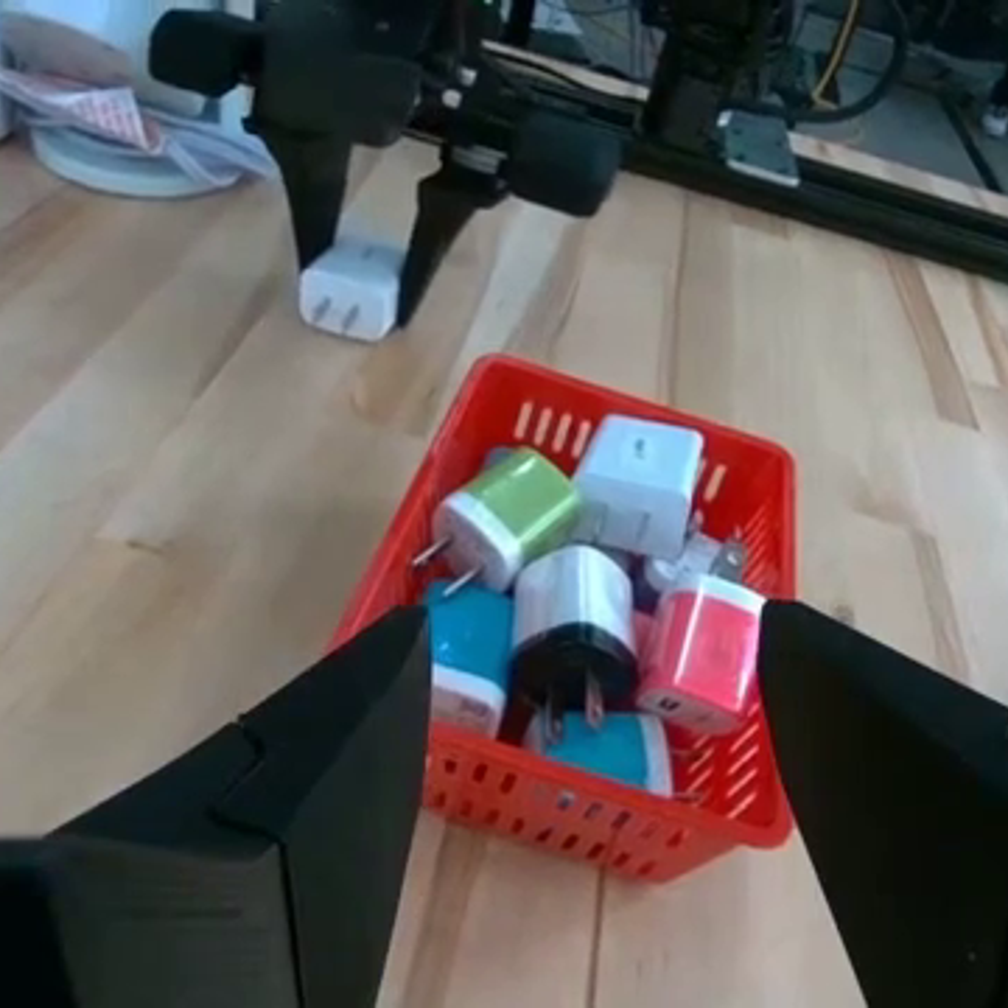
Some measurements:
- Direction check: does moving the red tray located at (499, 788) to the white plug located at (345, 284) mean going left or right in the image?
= left
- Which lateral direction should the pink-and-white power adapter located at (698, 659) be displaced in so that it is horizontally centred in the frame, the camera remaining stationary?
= left
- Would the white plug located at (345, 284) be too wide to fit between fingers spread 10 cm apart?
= No
